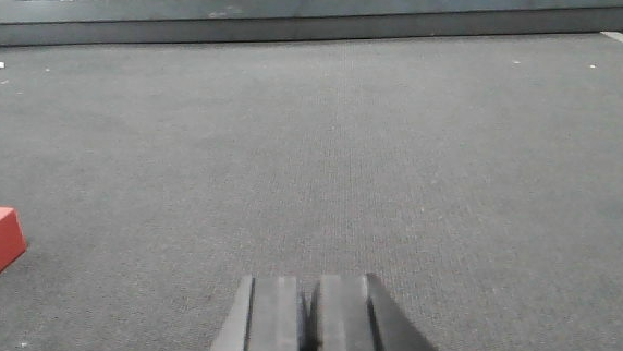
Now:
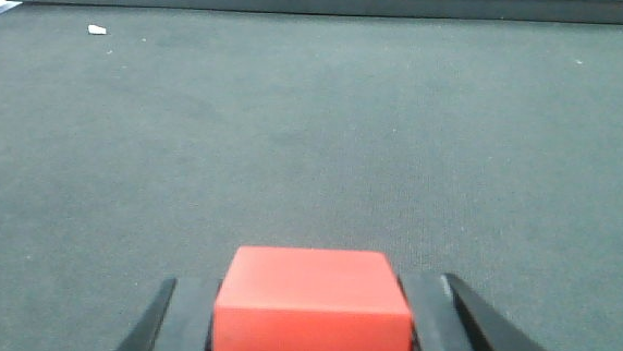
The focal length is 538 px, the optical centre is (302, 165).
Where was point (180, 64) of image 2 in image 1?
[87, 88]
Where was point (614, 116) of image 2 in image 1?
[564, 100]
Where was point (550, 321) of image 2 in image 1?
[548, 293]
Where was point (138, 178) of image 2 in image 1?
[20, 192]
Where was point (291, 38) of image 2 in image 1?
[214, 61]
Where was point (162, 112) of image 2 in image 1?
[60, 129]
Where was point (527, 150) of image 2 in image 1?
[481, 134]
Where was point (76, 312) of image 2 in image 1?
out of view
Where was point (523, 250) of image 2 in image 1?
[497, 224]
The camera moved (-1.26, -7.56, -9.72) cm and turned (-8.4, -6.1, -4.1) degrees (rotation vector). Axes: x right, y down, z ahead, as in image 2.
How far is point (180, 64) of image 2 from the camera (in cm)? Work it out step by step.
In image 1: (87, 88)
Lens distortion: small
With the camera's turn undone = (87, 88) rotated by (8.4, 6.1, 4.1) degrees = (154, -4)
Disparity in y = -4 − 64 = -68 px
Pixels from centre = -4 − 165 = -169 px
Depth = (focal length × move down − pixels from centre × move ahead) ÷ disparity = (538 × (-7.56) − (-169) × (-9.72)) ÷ (-68) = (-4067.28 − 1642.68) ÷ (-68) = -5709.96 ÷ (-68) = 84.0 cm
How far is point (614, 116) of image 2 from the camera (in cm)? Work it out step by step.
In image 1: (564, 100)
Lens distortion: small
With the camera's turn undone = (564, 100) rotated by (8.4, 6.1, 4.1) degrees = (655, 34)
Disparity in y = 34 − 116 = -82 px
Pixels from centre = 34 − 165 = -131 px
Depth = (focal length × move down − pixels from centre × move ahead) ÷ disparity = (538 × (-7.56) − (-131) × (-9.72)) ÷ (-82) = (-4067.28 − 1273.32) ÷ (-82) = -5340.6 ÷ (-82) = 65.1 cm
